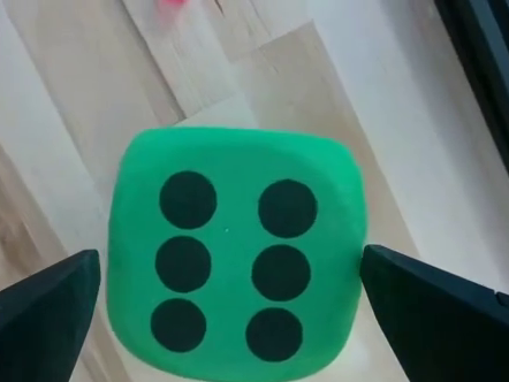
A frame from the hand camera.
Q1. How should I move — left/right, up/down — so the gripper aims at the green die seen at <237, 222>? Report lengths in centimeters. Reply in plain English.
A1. 0.1 centimetres to the left and 1.4 centimetres up, then it's aligned.

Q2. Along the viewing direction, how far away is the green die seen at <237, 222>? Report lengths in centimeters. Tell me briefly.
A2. Depth: 10.5 centimetres.

